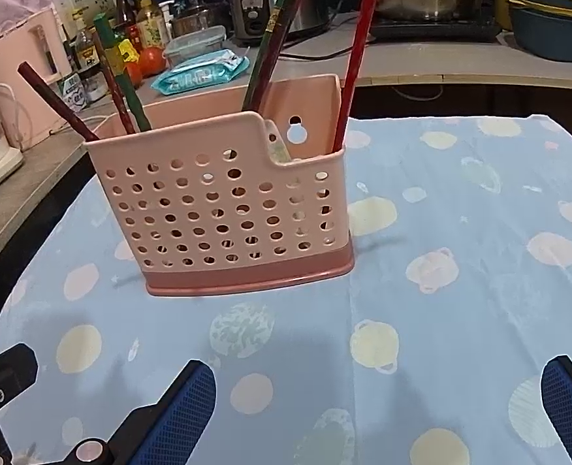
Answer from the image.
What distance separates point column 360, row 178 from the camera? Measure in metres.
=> 0.422
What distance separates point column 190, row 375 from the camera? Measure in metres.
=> 0.106
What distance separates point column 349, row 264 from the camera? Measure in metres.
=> 0.326
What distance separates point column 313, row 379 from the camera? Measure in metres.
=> 0.253
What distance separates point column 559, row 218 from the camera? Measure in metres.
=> 0.314
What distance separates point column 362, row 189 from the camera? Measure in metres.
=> 0.407
